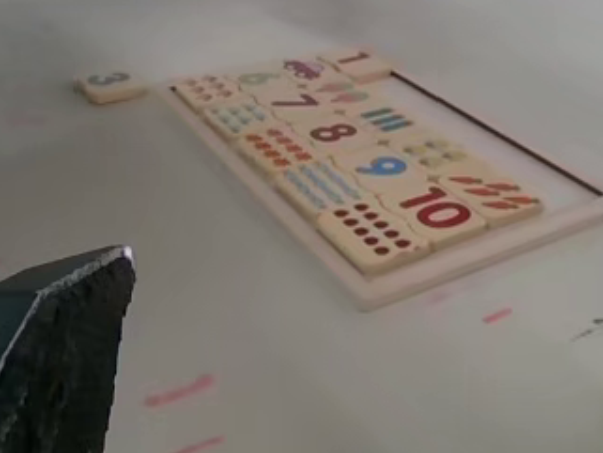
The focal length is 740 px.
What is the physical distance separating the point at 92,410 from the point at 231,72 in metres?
0.33

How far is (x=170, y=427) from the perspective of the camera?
0.642 ft

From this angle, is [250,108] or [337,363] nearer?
[337,363]

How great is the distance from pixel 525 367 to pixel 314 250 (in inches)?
3.31

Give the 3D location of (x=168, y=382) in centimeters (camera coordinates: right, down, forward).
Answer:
(-3.8, 4.4, 20.9)

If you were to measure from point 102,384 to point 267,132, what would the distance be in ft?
0.82

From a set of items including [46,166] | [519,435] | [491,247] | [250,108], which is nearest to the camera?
[519,435]

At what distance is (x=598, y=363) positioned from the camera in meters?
0.21

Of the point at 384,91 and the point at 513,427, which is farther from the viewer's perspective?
the point at 384,91

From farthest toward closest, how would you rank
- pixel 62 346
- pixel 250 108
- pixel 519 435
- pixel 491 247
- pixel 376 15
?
1. pixel 376 15
2. pixel 250 108
3. pixel 491 247
4. pixel 519 435
5. pixel 62 346

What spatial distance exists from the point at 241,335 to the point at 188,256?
1.86 inches

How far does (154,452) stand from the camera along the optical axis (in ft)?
0.62

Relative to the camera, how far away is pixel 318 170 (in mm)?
303

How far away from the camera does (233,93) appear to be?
37.0 centimetres

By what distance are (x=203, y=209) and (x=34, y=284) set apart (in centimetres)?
20.8

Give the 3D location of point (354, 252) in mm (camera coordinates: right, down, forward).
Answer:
(18, 9, 255)

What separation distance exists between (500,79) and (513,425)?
0.801ft

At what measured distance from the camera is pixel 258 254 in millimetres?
262

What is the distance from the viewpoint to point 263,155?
0.32 m

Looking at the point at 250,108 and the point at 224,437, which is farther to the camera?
the point at 250,108

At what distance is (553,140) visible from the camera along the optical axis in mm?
334

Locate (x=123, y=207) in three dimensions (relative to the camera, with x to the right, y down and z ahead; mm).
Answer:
(-70, -7, 288)

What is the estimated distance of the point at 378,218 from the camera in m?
0.27
